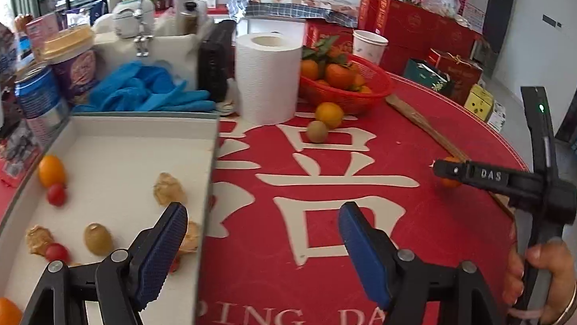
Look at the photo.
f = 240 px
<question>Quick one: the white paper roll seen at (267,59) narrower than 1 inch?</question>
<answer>nope</answer>
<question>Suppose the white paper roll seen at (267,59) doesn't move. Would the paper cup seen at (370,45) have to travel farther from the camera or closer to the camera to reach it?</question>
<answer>closer</answer>
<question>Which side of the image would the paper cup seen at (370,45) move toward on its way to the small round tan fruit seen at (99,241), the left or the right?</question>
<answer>left</answer>
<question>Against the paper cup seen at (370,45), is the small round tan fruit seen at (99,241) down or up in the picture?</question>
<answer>down</answer>
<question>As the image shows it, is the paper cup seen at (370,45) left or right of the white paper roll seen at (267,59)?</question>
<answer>right</answer>
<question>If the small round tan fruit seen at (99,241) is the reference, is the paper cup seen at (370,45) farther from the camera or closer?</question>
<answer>farther</answer>
